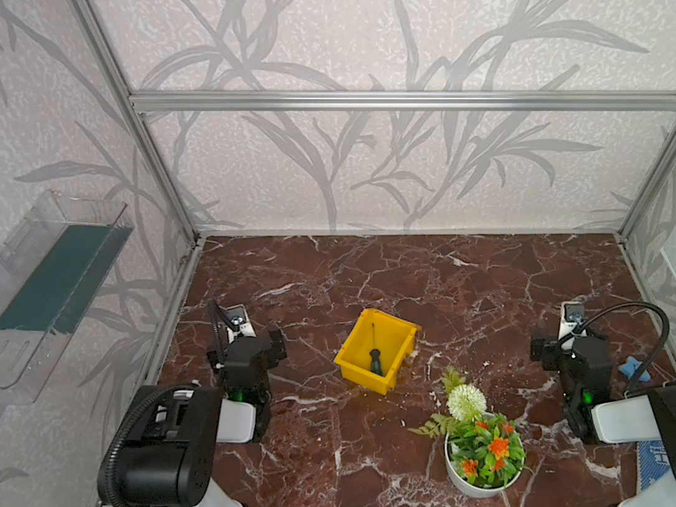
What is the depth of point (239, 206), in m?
1.209
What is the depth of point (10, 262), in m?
0.684
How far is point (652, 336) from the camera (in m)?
1.041
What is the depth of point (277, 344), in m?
0.890
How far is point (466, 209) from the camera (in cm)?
123.1
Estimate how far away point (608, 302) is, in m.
1.097
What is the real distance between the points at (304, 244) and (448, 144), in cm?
45.4
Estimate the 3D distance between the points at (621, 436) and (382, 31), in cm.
80.9
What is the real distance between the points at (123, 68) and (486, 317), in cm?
92.9
